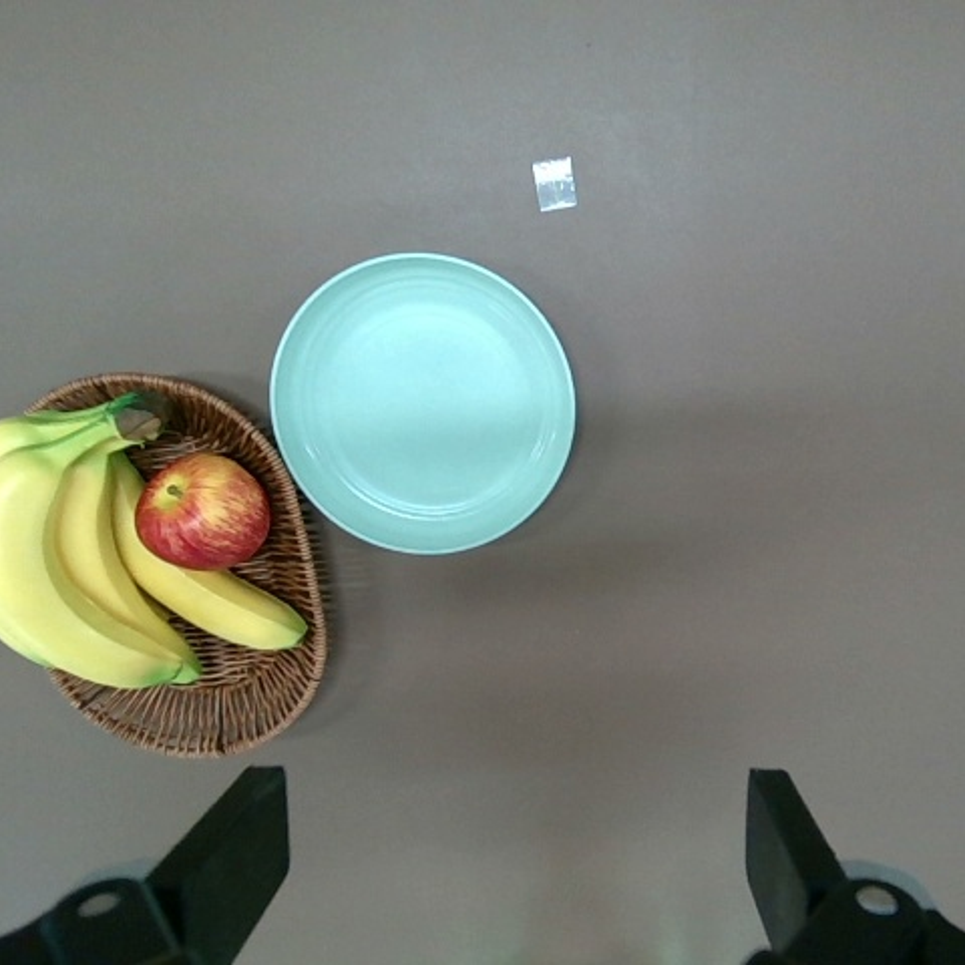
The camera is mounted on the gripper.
To bring the apple and the gripper together by moving only the gripper, which way should it go in the camera view: right or left?
left
Looking at this photo directly, which side of the picture is the apple on, right or left?
left
